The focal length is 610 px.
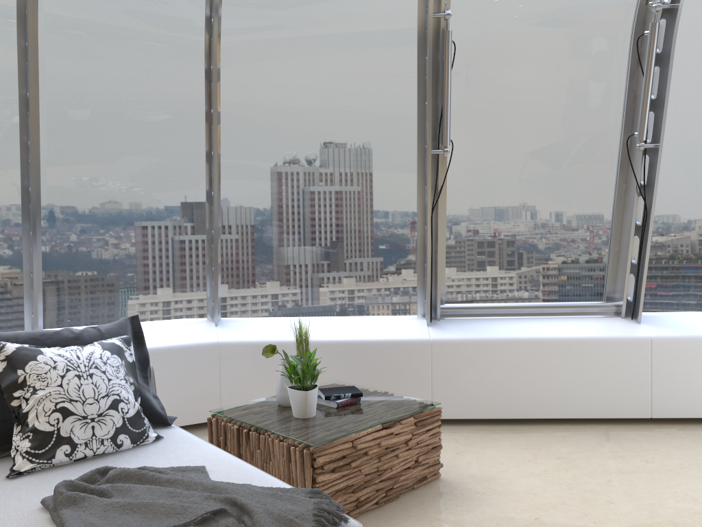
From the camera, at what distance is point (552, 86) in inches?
169

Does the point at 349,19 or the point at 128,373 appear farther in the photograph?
the point at 349,19

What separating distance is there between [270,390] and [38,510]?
8.05ft

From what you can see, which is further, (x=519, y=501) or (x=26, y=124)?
(x=26, y=124)

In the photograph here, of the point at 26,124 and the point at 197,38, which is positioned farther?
the point at 197,38

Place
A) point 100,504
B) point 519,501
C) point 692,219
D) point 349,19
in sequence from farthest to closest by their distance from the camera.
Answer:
point 692,219, point 349,19, point 519,501, point 100,504

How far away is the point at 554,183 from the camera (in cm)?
450

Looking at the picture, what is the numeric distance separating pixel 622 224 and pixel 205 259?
3.18 meters

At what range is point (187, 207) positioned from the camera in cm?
458

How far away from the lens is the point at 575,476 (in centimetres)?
340

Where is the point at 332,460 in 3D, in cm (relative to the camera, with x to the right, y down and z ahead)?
(-9, 92, 283)

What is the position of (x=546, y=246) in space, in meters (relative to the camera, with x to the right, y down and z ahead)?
(1.49, -0.13, 4.65)

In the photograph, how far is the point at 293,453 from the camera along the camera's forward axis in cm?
282

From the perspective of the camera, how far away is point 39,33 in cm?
380

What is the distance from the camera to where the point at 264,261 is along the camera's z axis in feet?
15.7

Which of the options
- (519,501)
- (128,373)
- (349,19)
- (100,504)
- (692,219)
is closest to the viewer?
(100,504)

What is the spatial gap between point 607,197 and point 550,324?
3.40 ft

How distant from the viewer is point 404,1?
409 centimetres

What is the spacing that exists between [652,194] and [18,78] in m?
4.24

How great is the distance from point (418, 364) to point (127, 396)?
224 cm

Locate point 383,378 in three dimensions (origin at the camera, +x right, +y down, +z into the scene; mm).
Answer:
(235, 829, 4389)

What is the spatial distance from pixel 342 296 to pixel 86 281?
1.91 metres

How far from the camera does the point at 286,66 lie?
4329 mm
